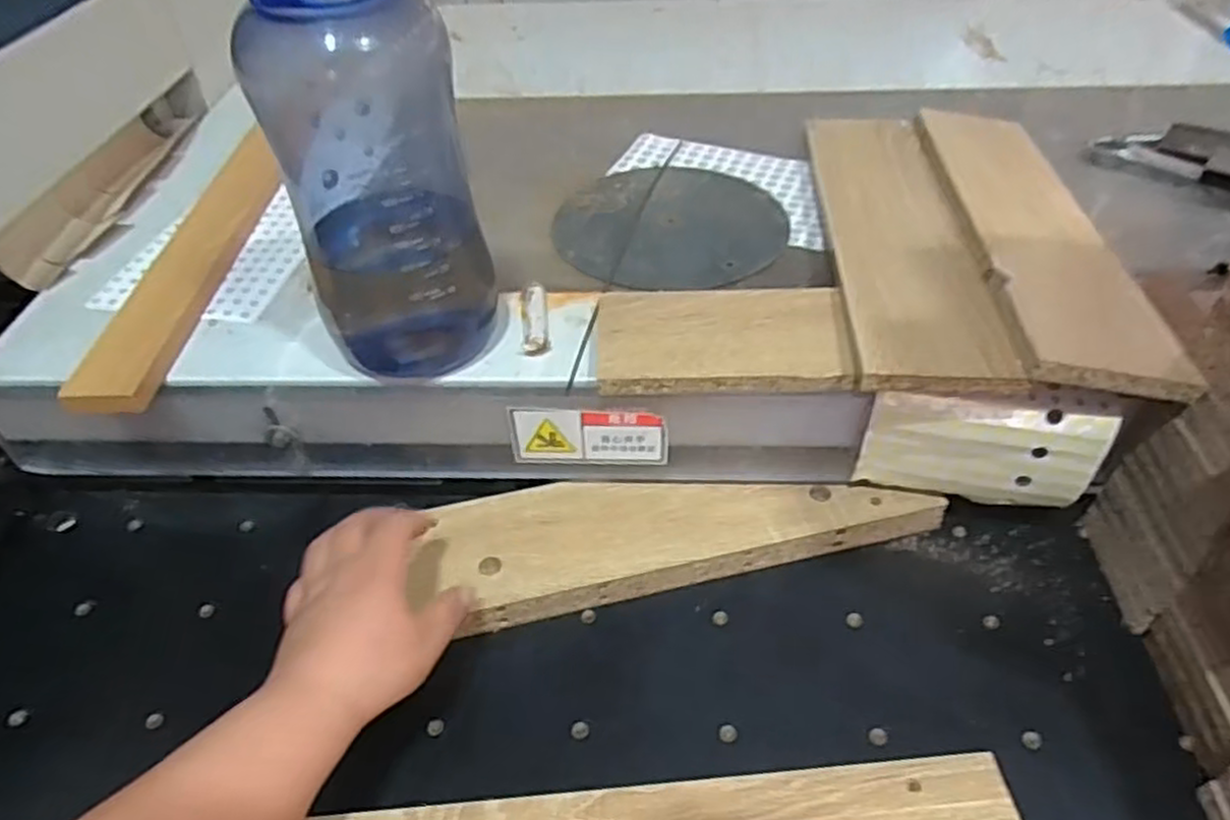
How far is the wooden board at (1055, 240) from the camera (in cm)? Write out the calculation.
Endpoints: (928, 109), (1138, 397)
True size: about 24.3 cm
Apparent size = sqrt((1138 - 928)^2 + (397 - 109)^2) = 356 px
Focal length: about 750 px
Depth = focal length * true size / apparent size = 750 * 24.3 / 356 = 51.2 cm
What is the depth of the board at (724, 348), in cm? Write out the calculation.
Endpoints: (595, 345), (850, 340)
True size: about 16.0 cm
Apparent size = sqrt((850 - 595)^2 + (345 - 340)^2) = 255 px
Depth = focal length * true size / apparent size = 750 * 16.0 / 255 = 47.1 cm
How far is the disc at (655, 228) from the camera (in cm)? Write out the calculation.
Endpoints: (550, 228), (790, 228)
True size: about 18.7 cm
Apparent size = 790 - 550 = 240 px
Depth = focal length * true size / apparent size = 750 * 18.7 / 240 = 58.4 cm
